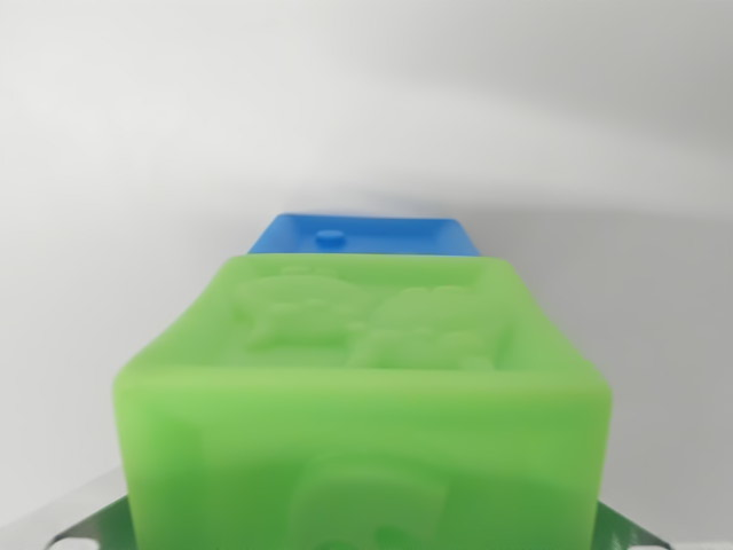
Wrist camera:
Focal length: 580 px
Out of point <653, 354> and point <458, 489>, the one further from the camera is point <653, 354>.
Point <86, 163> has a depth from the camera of 16.5 cm.
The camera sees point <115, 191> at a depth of 16.7 cm.
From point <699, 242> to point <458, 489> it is 13.0 cm.
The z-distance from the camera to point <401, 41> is 15.5 cm.
